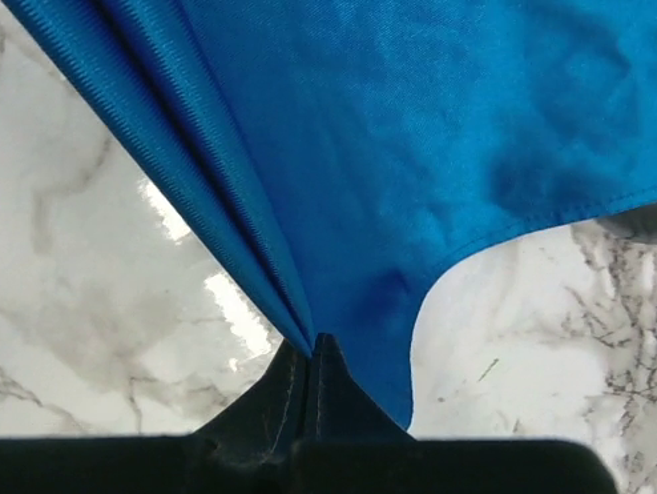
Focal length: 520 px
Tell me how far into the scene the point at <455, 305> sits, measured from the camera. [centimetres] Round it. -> 22 cm
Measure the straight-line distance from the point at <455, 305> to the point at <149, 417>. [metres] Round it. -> 0.14 m
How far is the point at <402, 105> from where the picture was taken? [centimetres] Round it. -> 16 cm
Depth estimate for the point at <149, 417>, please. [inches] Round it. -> 9 in
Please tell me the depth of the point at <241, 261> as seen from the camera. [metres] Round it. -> 0.11 m
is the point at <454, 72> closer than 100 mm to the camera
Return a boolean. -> false
